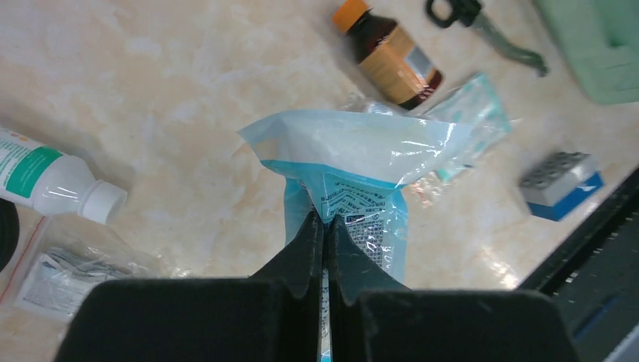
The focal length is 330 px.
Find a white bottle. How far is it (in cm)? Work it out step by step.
Position in the image: (53, 181)
Opposite edges: (42, 214), (66, 154)
Span in the image = √((66 - 42)² + (214 - 154)²) = 65 px
Actual span ≈ 4.3 cm
Depth = focal length × actual span / span in the image = 330 × 4.3 / 65 = 21.8 cm
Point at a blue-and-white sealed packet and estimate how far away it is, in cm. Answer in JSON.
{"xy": [354, 151], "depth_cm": 12.5}
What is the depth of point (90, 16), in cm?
24.3
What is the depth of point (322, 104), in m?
0.29
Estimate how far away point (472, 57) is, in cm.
31.1
